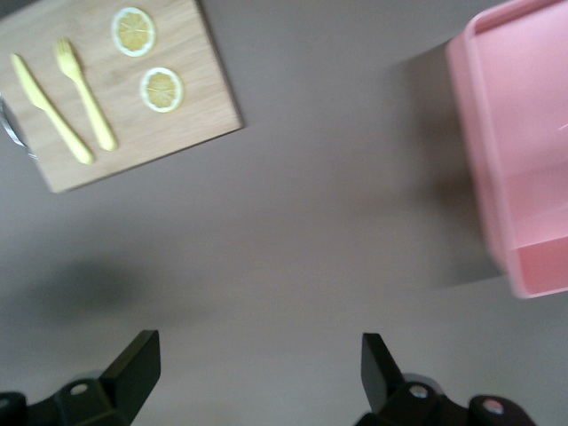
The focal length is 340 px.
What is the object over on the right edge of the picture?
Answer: It's a pink plastic bin, only partly in view.
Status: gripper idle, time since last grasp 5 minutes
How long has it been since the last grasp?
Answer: 5 minutes.
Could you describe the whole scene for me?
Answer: A wooden board with a pale yellow knife, a matching fork and two citrus slices sits at the upper left of a grey surface. A pink bin is at the right, and two black gripper fingers reach in from the bottom.
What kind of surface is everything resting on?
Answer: Everything is on a plain, smooth grey surface.
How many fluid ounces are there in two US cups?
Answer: Two US cups hold 16 US fluid ounces.
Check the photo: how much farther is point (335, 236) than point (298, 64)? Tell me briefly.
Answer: By about 71 mm.
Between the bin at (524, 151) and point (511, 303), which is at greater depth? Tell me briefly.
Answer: Point (511, 303) is the more distant one.
